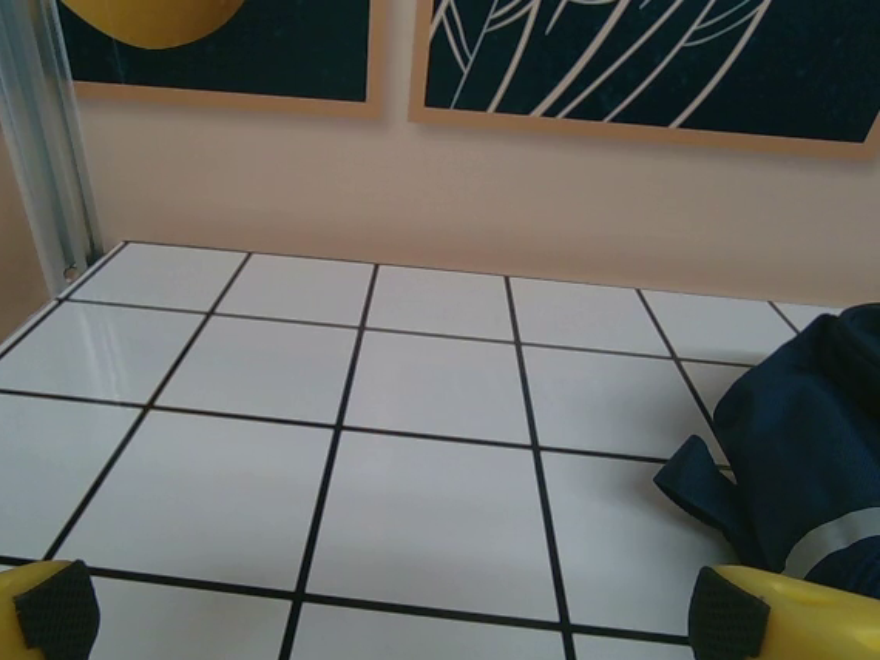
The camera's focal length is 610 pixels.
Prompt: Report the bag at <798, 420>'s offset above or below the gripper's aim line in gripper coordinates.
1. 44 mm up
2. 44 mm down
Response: 2.

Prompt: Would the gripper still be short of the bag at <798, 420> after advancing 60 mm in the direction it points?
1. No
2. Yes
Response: 2.

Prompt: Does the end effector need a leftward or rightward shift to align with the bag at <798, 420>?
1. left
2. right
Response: 2.

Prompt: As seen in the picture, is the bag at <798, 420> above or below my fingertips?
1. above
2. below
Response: 1.

